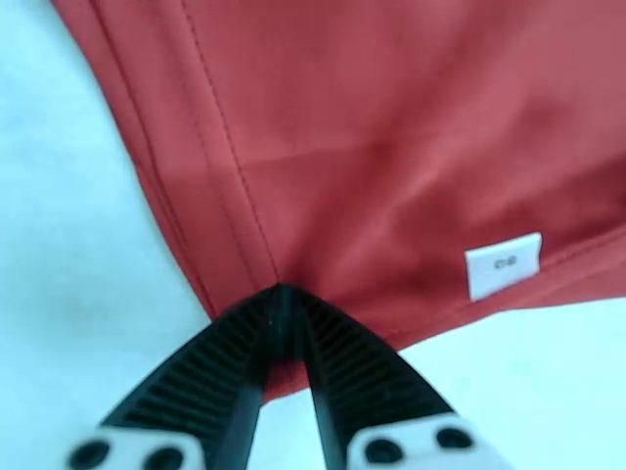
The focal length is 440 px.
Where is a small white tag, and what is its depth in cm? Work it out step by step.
Pixel: (496, 266)
Edges: (467, 276), (539, 257)
Span in pixels = √((539 - 467)² + (276 - 257)²) = 74 px
Real span ≈ 2.3 cm
Distance from the camera = focal length × real span / span in pixels = 440 × 2.3 / 74 = 13.7 cm
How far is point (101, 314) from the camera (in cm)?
12.9
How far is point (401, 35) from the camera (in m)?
0.111
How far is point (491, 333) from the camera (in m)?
0.132
